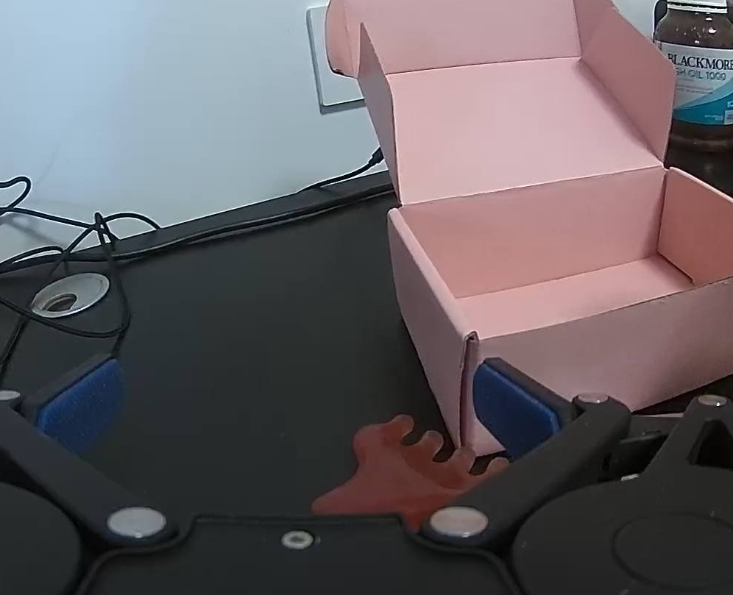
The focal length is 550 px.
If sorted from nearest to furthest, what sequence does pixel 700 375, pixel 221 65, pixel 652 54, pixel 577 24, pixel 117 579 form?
pixel 117 579 → pixel 700 375 → pixel 652 54 → pixel 577 24 → pixel 221 65

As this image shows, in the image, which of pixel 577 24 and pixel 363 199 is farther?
pixel 363 199

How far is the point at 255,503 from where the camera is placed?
7.69 inches

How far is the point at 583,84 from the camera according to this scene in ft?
1.077

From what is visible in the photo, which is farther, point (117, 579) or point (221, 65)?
point (221, 65)

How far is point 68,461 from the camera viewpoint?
0.073 meters

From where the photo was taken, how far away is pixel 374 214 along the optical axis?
423 mm

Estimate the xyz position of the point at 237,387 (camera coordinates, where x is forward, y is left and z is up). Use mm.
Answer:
(257, 60, -44)

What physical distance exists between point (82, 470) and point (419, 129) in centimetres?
26.9

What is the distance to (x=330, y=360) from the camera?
0.270 m

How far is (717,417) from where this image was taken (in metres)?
0.090

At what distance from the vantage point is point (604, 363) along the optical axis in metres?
0.189

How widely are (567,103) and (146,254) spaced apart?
0.314 meters

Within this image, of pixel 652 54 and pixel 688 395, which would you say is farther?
pixel 652 54

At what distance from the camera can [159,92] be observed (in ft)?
1.343

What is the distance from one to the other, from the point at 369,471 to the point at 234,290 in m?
0.183

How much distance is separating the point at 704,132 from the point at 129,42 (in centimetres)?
54.1

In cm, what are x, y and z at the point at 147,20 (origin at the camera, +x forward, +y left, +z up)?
(38.0, 17.4, 22.2)

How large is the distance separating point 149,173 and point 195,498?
322 mm

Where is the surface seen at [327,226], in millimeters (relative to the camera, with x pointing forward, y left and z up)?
(412, 29, 53)

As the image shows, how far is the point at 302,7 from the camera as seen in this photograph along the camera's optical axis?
16.91 inches

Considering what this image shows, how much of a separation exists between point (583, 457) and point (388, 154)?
224 millimetres

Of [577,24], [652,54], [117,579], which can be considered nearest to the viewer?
[117,579]
